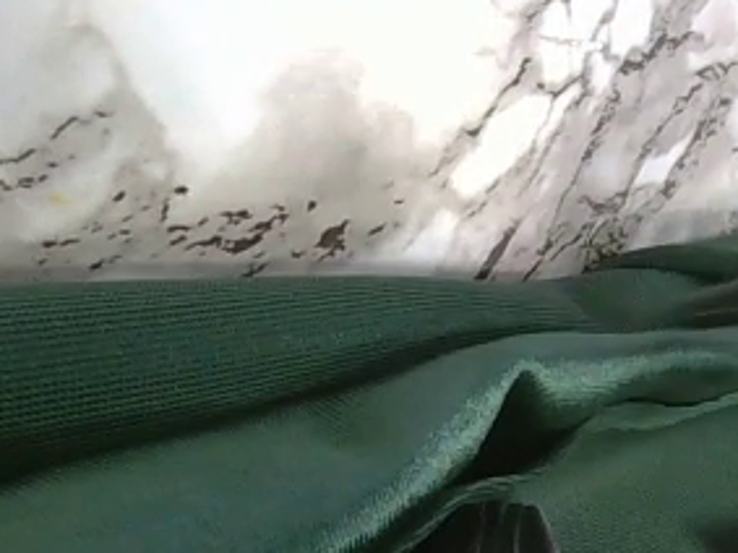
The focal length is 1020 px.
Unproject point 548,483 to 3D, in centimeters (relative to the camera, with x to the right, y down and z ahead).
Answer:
(2.6, 3.0, 14.5)

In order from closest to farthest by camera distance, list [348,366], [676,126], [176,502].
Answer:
[176,502], [348,366], [676,126]

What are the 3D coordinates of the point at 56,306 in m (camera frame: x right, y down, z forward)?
(-0.027, 0.003, 0.096)

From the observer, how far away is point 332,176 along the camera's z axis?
124 mm

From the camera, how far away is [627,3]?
0.543ft

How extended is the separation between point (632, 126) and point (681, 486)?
63 mm

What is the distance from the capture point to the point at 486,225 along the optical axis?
14.7 centimetres

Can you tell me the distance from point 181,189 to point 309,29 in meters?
0.02

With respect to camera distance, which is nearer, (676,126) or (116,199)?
(116,199)

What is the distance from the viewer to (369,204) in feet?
0.42

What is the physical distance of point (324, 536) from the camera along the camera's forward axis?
0.306 ft

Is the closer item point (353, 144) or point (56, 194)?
point (56, 194)

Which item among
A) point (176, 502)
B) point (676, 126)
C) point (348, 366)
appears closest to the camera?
point (176, 502)

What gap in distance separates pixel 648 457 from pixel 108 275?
9.9 centimetres

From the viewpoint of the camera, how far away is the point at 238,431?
10.6 centimetres

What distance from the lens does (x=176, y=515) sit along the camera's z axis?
0.09 meters

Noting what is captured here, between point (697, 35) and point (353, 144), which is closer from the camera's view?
point (353, 144)

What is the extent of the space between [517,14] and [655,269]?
0.05m

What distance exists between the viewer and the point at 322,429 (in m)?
0.11

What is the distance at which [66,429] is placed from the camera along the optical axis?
3.77 inches

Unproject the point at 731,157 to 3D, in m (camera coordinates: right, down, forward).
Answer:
(0.074, -0.025, 0.204)

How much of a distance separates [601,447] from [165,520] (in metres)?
0.09
